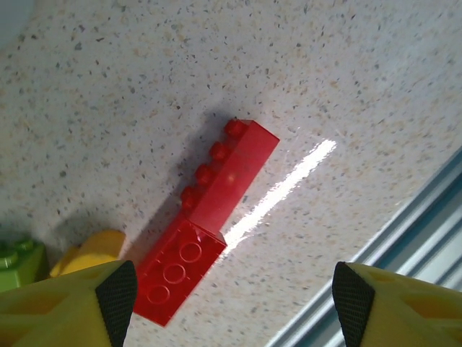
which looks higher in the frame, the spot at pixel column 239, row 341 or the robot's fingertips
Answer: The robot's fingertips
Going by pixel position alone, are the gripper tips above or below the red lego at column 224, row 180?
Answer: Below
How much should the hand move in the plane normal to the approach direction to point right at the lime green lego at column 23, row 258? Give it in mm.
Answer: Left: 111 mm / down: 34 mm
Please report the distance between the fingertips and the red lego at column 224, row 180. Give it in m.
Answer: Approximately 0.064 m
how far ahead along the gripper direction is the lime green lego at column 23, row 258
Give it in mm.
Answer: Approximately 41 mm
